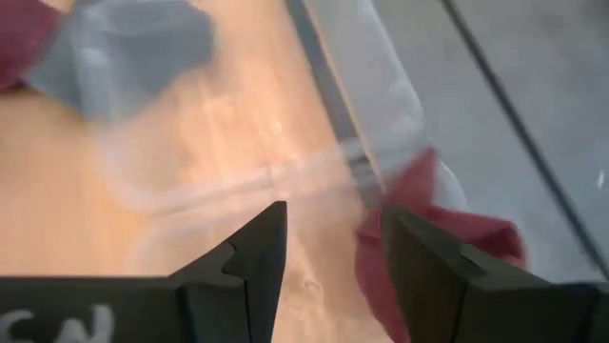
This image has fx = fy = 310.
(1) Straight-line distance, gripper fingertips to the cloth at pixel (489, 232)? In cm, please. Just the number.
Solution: 14.3
